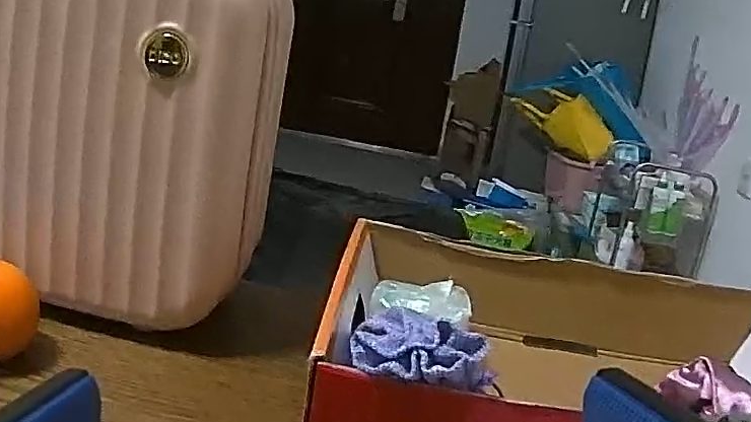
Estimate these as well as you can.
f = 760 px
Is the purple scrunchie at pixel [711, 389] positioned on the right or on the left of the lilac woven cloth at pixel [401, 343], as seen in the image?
right
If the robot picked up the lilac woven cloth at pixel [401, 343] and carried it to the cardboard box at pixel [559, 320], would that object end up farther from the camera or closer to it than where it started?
farther
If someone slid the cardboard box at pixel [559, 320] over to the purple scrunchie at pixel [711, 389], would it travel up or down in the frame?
down
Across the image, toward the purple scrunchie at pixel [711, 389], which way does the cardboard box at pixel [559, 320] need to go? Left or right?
right
